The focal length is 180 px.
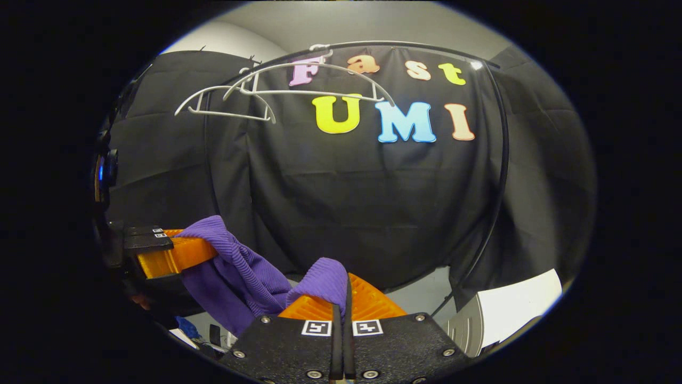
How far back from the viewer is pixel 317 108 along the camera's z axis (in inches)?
36.60

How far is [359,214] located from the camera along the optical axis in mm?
1013

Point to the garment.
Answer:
(234, 272)

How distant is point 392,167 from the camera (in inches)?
36.81

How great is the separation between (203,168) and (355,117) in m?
0.952

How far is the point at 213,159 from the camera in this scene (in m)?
0.759

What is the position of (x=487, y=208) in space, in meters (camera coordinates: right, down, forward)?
(1.001, 0.097, 0.858)

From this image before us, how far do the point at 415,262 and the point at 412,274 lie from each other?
5.57 inches

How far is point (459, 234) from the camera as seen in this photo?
0.959m

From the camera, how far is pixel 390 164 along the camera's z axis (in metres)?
0.934

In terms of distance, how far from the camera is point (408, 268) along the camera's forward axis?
1052mm

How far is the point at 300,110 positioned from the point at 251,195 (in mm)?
715

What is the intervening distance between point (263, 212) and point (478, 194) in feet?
4.778

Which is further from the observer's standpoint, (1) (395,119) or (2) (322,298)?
(1) (395,119)

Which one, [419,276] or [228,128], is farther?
[419,276]

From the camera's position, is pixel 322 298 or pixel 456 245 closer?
pixel 322 298

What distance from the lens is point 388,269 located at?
1062 millimetres

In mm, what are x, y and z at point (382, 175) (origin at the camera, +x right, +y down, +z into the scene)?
(235, -130, 952)
